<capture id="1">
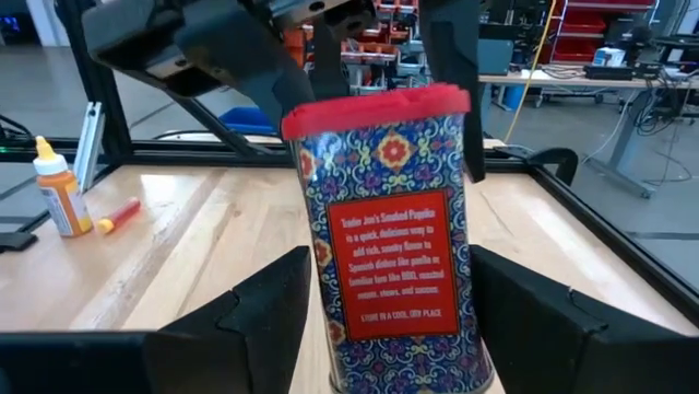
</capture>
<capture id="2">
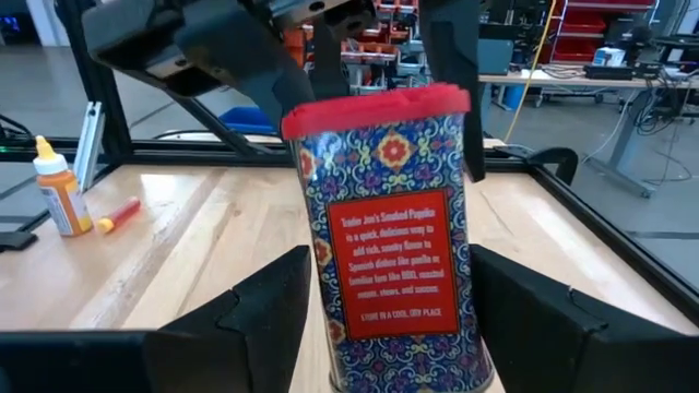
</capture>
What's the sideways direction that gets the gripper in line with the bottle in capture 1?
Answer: Left
